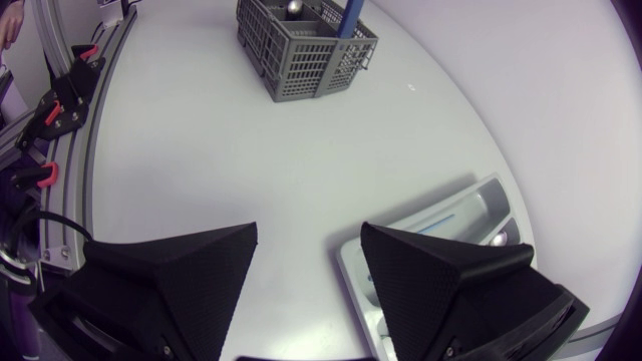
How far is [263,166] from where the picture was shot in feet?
0.90

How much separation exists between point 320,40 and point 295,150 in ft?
0.47

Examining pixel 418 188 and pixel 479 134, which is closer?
pixel 418 188

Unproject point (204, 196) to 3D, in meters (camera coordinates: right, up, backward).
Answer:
(-0.121, -0.030, -0.236)

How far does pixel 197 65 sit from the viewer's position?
1.071 ft

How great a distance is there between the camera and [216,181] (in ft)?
0.81

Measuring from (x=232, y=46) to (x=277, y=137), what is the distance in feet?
0.76

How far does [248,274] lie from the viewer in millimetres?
212

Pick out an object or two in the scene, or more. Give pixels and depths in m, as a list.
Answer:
- basket (300, 55): 0.255 m

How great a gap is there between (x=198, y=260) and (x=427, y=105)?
52.0cm

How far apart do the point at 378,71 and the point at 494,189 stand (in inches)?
13.62

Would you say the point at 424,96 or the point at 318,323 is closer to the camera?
the point at 318,323

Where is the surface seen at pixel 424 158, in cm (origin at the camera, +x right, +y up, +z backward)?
(19.7, 1.8, -36.5)

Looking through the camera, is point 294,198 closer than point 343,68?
Yes

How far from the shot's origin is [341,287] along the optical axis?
0.753ft

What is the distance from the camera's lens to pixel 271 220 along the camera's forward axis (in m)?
0.25

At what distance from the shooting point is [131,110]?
0.25 meters

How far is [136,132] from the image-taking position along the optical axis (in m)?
0.24
